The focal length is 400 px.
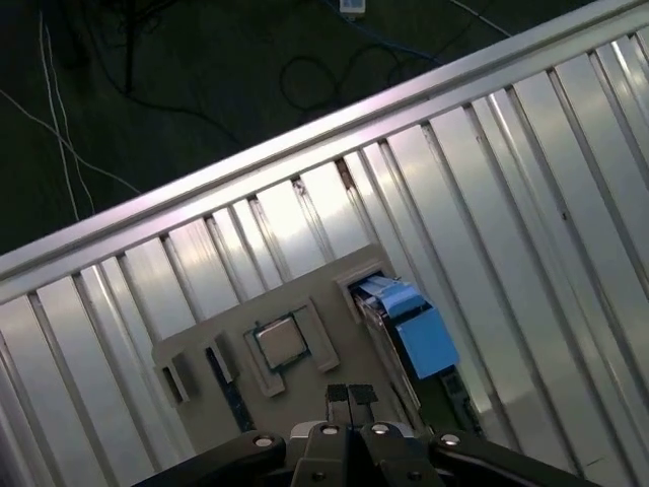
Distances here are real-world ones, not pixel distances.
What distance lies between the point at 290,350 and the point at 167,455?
0.14m

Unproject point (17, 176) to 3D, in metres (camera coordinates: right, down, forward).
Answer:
(-0.898, -0.213, 1.174)

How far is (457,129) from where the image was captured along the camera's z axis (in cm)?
34.3

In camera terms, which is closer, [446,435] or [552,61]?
[446,435]

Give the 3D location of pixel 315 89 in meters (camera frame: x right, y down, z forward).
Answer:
(-0.018, -0.468, 1.188)

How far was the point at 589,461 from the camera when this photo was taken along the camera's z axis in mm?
335

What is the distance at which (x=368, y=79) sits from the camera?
1193mm

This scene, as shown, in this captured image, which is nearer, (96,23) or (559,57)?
(559,57)

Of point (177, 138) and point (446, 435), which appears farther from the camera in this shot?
point (177, 138)

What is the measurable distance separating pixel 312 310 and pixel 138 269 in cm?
15.1

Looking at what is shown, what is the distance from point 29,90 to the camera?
3.847 feet

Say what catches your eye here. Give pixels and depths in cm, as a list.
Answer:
- blue rail (416, 330): 17.8 cm
- small square silver chip (282, 344): 31.7 cm

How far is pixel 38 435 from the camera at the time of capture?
0.33 meters

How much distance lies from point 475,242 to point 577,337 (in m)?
0.12

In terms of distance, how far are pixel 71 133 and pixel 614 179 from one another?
1.32 meters

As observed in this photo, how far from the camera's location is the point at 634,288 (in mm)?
341

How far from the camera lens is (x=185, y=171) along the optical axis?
3.867 ft

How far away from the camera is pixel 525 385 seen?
0.34 meters
